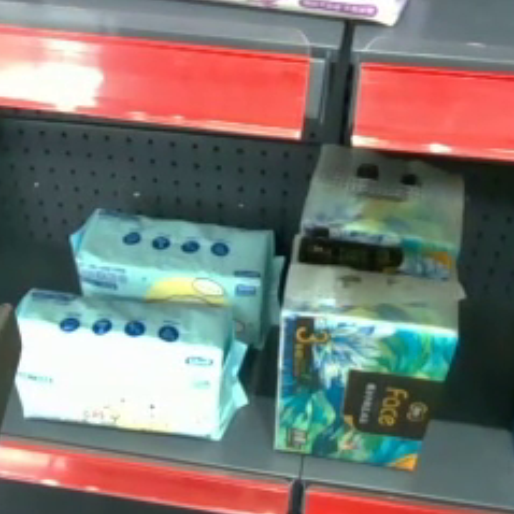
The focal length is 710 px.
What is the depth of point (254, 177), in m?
0.73
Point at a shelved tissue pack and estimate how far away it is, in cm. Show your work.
Pixel: (127, 366)
Edge pixels: (125, 427), (137, 302)
Apparent size = √((137 − 125)² + (427 − 302)²) = 126 px
Actual size ≈ 11.5 cm
Depth = focal length × actual size / apparent size = 710 × 11.5 / 126 = 64.8 cm
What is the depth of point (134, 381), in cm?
61.8
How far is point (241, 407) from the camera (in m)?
0.69
